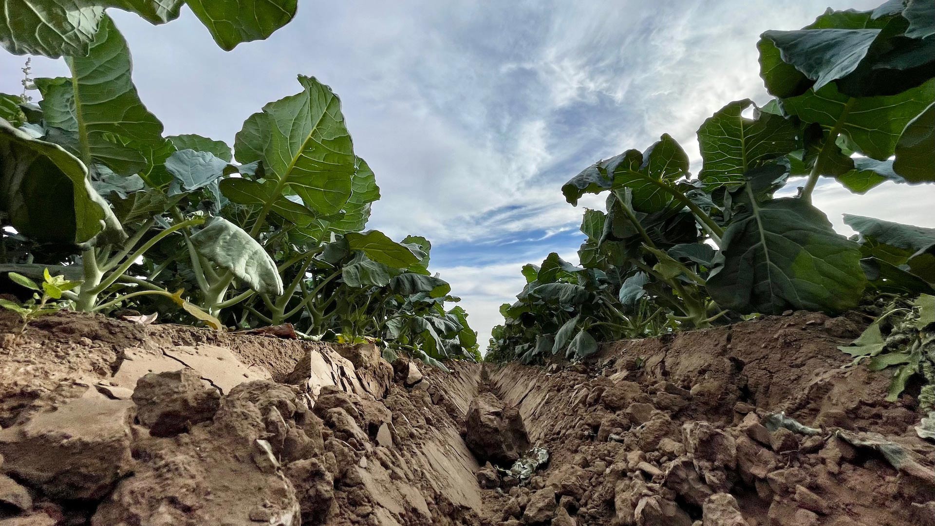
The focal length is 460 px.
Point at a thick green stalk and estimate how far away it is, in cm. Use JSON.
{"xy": [825, 152], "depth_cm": 55.9}
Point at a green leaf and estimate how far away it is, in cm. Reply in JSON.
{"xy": [785, 262], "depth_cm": 53.7}
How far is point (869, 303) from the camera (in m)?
0.502
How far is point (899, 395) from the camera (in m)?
0.356
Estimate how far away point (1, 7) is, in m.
0.300
